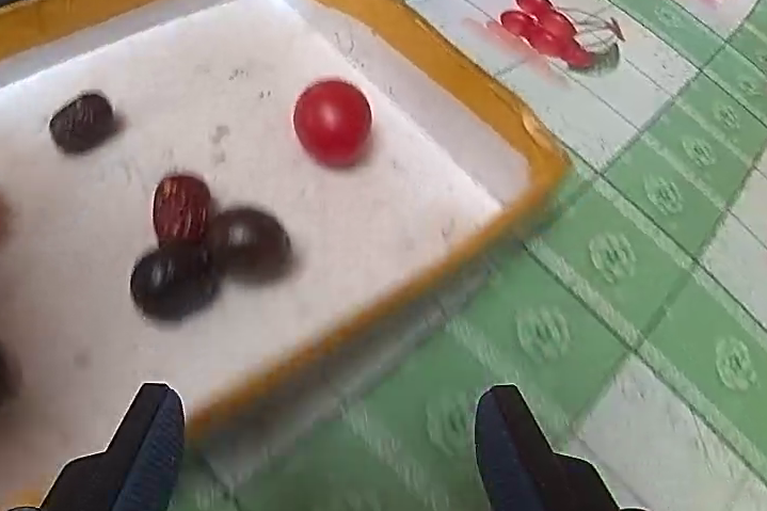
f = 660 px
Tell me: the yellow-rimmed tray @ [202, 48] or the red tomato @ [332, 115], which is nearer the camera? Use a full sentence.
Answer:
Between the yellow-rimmed tray @ [202, 48] and the red tomato @ [332, 115], the one more in the foreground is the red tomato.
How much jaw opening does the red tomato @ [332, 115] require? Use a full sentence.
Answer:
The true width of the red tomato @ [332, 115] is 29 mm.
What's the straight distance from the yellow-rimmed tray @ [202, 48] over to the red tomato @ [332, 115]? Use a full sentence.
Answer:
The actual distance between the yellow-rimmed tray @ [202, 48] and the red tomato @ [332, 115] is close to 85 mm.
